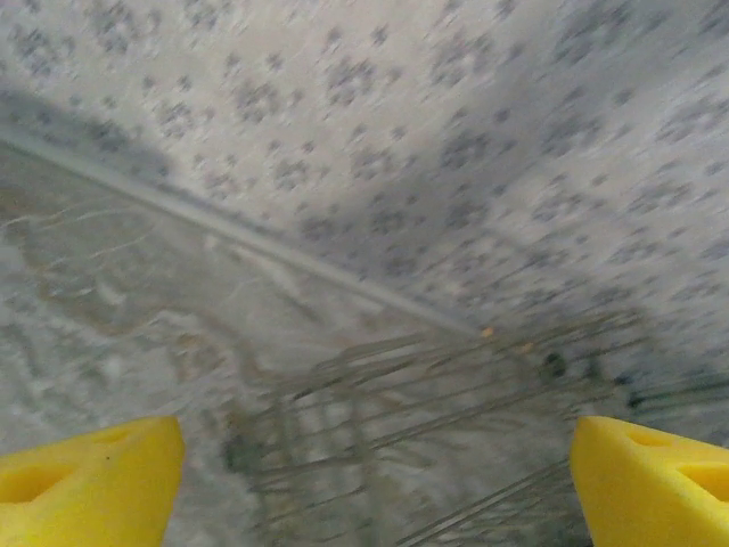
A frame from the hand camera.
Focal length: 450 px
Comparing how far the surface at [3, 284] and the surface at [154, 430] are from the camera, the farther is the surface at [3, 284].
Comparing how far the surface at [260, 67] and the surface at [504, 221] are from the camera, the farther is the surface at [504, 221].
The distance separating the surface at [3, 284] and the surface at [408, 197] is roughly 0.370 m.
The surface at [671, 267] lies at roughly 0.486 m from the camera.
Measured from the camera, the surface at [408, 197] is 0.455 m away.
